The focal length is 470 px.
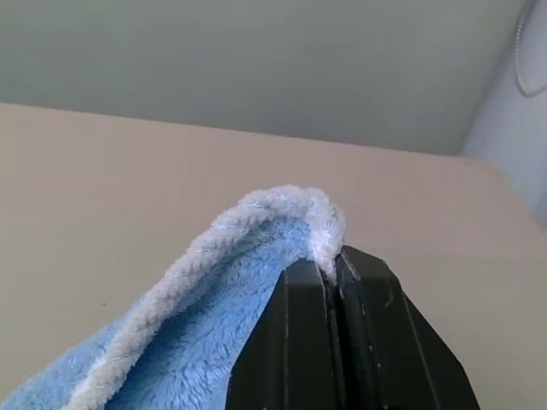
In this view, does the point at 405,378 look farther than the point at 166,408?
No

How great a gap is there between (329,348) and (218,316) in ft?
0.133

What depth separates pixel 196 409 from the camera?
9.4 centimetres

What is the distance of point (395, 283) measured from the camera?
7.7 centimetres

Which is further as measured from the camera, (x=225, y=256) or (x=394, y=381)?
(x=225, y=256)

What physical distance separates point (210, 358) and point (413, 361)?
4.7cm

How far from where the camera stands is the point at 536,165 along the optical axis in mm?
700

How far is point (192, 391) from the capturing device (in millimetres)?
94

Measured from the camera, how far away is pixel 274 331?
0.069 metres

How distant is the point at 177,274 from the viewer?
95 millimetres

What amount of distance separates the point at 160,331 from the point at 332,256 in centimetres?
4.0

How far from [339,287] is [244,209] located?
29mm

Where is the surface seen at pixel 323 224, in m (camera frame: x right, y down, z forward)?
(0.011, 0.004, 0.098)

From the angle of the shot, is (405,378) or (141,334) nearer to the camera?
(405,378)

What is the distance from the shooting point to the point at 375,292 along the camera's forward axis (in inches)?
2.94

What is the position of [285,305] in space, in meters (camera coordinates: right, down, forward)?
(0.002, 0.016, 0.073)

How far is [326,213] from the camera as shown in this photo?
99 mm

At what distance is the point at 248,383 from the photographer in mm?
64

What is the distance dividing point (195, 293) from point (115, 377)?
23 mm

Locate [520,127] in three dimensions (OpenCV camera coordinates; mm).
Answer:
(386, -121, 733)
